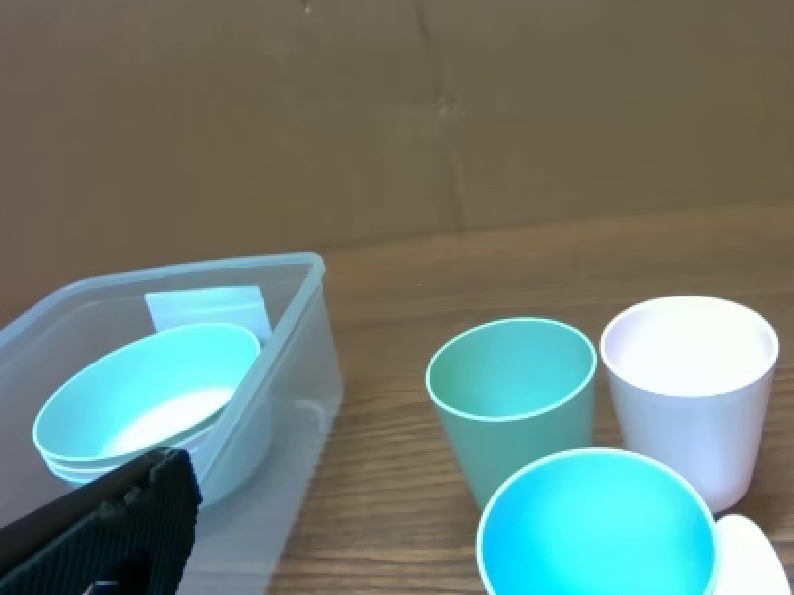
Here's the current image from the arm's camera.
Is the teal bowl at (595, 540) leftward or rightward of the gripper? Right.
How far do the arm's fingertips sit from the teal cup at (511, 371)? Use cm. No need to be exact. Approx. 24 cm.
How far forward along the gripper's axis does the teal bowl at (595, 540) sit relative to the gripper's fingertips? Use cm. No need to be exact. Approx. 10 cm.
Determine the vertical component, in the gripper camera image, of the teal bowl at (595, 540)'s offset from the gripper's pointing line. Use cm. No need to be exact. 13 cm down.
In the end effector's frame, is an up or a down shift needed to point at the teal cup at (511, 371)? Down.
